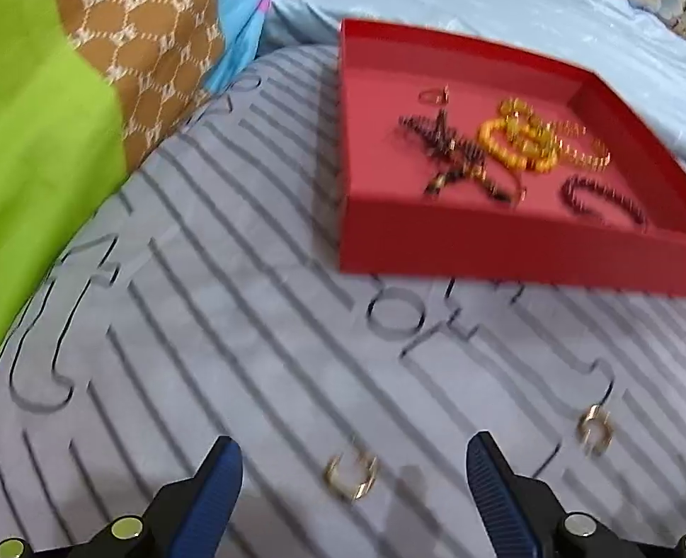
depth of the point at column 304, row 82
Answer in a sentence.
From the look of it, the point at column 304, row 82 is 32.6 cm from the camera.
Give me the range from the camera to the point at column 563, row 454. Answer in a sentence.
From where the picture was taken, the point at column 563, row 454 is about 15.4 cm away.
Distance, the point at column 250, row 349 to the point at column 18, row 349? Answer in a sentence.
The distance of the point at column 250, row 349 from the point at column 18, row 349 is about 11.3 cm.
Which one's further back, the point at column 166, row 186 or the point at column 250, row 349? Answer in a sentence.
From the camera's viewpoint, the farther of the point at column 166, row 186 and the point at column 250, row 349 is the point at column 166, row 186.
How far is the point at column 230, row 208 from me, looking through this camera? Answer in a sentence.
From the viewpoint of this photo, the point at column 230, row 208 is 22.1 cm away.
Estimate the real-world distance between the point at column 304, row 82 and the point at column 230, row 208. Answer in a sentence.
A string stretched from the point at column 304, row 82 to the point at column 230, row 208 would measure 16.3 cm.
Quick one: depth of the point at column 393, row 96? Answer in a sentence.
The estimated depth of the point at column 393, row 96 from the camera is 32.0 cm.
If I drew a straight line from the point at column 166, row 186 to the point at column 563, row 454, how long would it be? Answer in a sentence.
A string stretched from the point at column 166, row 186 to the point at column 563, row 454 would measure 24.0 cm.
